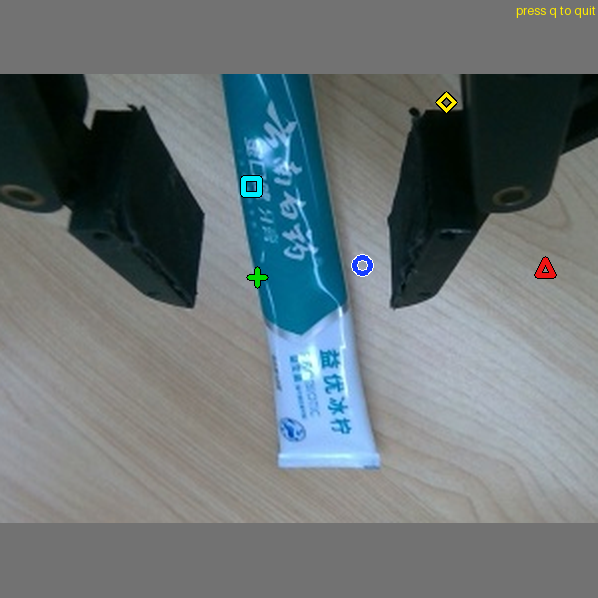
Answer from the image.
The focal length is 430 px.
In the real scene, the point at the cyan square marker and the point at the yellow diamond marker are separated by 79 mm, point to point.
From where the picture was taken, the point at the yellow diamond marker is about 158 mm away.
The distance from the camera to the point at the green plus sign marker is 169 mm.
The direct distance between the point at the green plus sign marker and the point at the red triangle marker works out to 114 mm.
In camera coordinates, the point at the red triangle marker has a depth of 165 mm.
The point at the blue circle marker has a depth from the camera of 178 mm.
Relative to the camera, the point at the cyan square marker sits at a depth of 156 mm.
